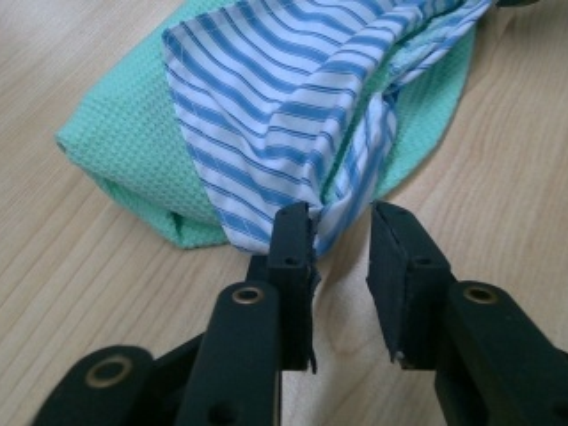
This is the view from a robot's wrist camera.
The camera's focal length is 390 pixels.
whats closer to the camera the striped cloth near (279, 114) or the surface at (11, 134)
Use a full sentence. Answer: Depth-wise, of the striped cloth near (279, 114) and the surface at (11, 134), the nearer is the striped cloth near (279, 114).
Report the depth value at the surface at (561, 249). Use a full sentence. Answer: The distance between the lens and the surface at (561, 249) is 11.6 centimeters.
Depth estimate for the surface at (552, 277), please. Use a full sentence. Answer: Looking through the camera, the surface at (552, 277) is about 11.3 centimeters away.
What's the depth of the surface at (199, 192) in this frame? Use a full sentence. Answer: Along the camera's viewing axis, the surface at (199, 192) is 13.2 centimeters out.
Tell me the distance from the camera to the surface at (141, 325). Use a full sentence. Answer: The distance between the lens and the surface at (141, 325) is 13.4 centimeters.
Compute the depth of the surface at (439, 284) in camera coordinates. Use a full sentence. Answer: The camera sees the surface at (439, 284) at a depth of 7.3 centimeters.
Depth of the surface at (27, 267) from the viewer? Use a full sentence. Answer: The surface at (27, 267) lies at roughly 15.5 centimeters from the camera.
